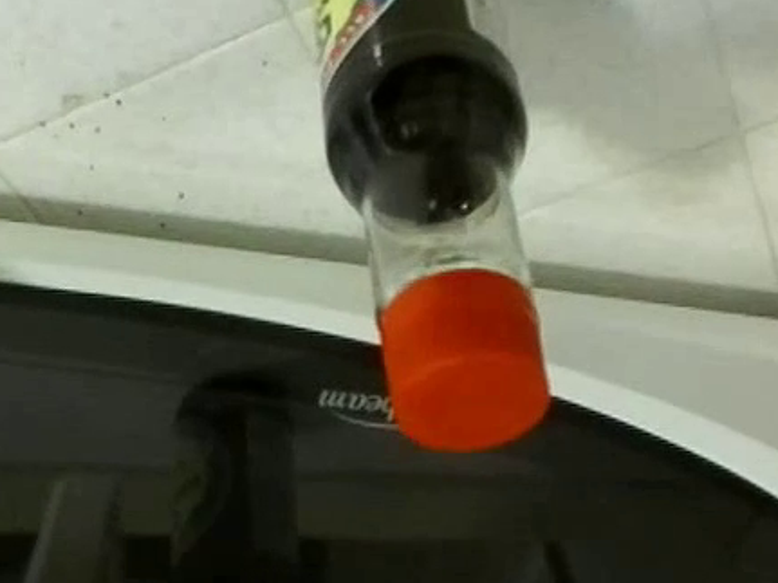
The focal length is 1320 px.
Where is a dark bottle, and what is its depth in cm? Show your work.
Position in the image: (423, 103)
Edges: (329, 163), (523, 144)
Apparent size = sqrt((523 - 329)^2 + (163 - 144)^2) = 195 px
Real size: about 4.4 cm
Distance from the camera = focal length * real size / apparent size = 1320 * 4.4 / 195 = 29.8 cm
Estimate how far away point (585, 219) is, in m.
0.458
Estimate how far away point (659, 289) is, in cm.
48.7
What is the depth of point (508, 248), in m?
0.275
